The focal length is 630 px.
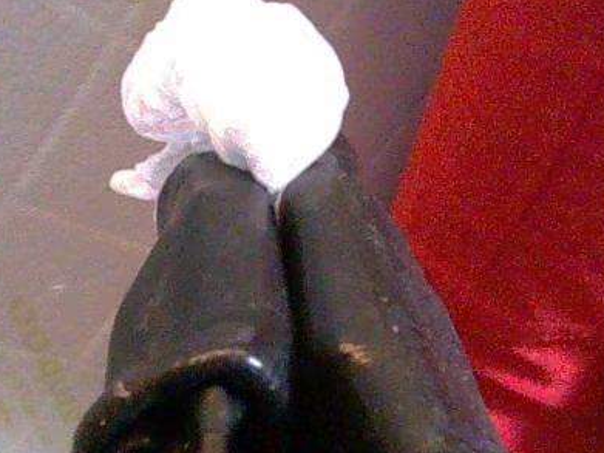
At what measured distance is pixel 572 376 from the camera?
405 mm

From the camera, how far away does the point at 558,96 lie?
0.890ft

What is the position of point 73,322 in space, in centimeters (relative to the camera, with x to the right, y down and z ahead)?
(-14.6, 6.1, 38.5)

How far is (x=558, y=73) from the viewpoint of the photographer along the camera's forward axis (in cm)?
26.6

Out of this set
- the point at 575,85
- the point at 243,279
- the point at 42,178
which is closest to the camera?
the point at 243,279

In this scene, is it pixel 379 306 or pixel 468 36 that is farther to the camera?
pixel 468 36

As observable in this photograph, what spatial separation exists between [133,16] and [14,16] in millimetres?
54

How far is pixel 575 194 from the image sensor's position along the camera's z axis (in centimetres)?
29.5

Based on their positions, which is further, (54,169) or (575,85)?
(54,169)

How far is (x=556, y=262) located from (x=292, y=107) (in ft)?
0.938

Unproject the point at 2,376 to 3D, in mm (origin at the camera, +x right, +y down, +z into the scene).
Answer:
(-192, 96, 380)

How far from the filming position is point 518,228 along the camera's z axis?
31.9cm

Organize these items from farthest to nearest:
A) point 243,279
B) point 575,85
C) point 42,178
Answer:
point 42,178 > point 575,85 > point 243,279

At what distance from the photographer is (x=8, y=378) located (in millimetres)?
384

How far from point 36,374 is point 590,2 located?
14.39 inches

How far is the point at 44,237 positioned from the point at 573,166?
0.887ft

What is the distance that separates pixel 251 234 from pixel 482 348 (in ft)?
1.133

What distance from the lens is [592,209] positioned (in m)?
0.298

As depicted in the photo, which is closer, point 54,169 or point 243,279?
point 243,279

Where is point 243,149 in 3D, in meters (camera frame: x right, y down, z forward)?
(-0.007, -0.009, 0.072)

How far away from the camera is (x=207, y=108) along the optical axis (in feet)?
0.241

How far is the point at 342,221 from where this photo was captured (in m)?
0.067
